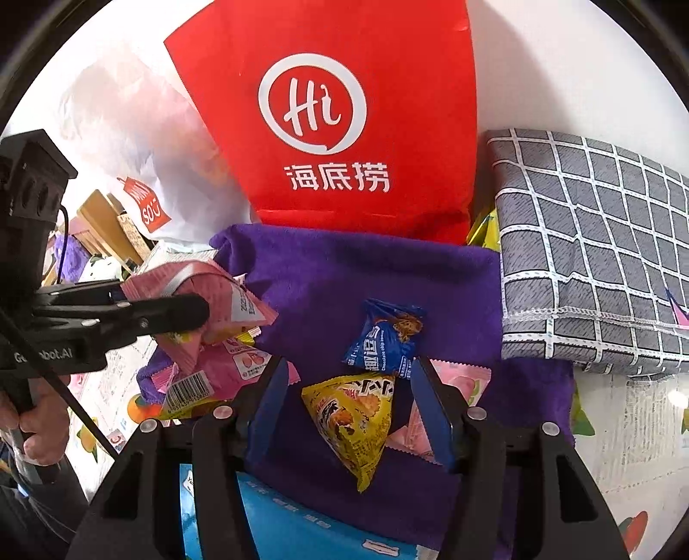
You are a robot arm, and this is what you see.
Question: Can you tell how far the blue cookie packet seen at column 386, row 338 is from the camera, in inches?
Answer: 7.4 in

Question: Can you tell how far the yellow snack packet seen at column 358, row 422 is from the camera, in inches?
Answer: 5.1 in

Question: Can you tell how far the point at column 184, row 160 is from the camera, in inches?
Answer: 8.9 in

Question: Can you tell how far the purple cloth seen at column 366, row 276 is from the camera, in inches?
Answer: 9.6 in

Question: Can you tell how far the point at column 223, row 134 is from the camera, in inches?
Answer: 7.5 in

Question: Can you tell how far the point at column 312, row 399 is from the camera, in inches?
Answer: 6.6 in

